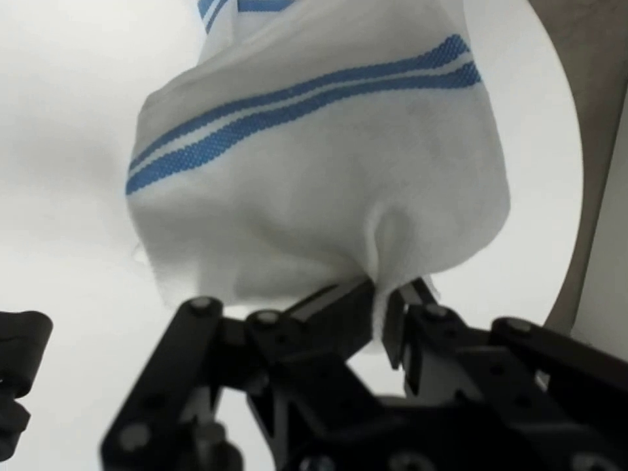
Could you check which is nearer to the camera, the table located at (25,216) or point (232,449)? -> Point (232,449).
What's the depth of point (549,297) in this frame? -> 23.8 in.
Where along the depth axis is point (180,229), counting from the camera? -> 6.5 in.
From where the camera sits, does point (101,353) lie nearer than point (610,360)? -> No.
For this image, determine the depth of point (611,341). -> 57.0 in.
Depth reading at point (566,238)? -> 21.9 in.
